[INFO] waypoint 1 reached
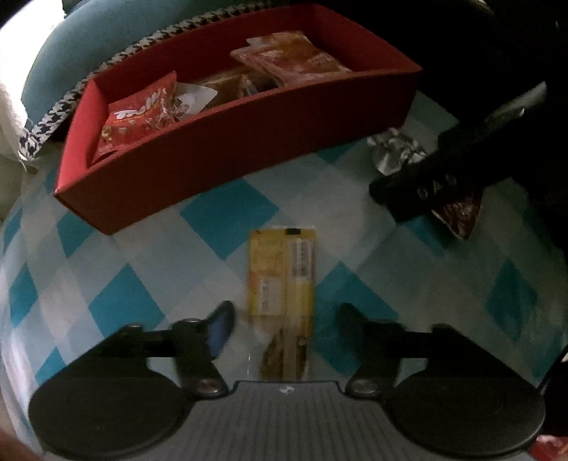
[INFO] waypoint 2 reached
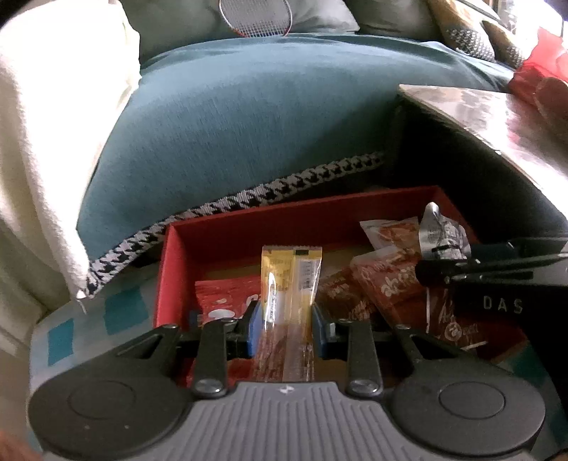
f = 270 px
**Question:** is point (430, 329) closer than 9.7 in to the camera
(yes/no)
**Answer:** yes

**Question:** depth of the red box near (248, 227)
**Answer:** 9.7 in

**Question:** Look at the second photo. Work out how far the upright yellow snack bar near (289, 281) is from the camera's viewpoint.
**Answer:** 6.2 in

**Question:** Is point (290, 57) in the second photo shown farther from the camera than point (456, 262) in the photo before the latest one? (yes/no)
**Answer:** yes

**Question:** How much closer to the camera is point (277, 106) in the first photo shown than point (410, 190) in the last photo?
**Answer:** 3.9 in

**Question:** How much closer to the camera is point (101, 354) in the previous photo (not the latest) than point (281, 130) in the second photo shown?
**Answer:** 6.4 in

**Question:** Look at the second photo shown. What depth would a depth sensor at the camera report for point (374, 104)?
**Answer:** 10.1 in

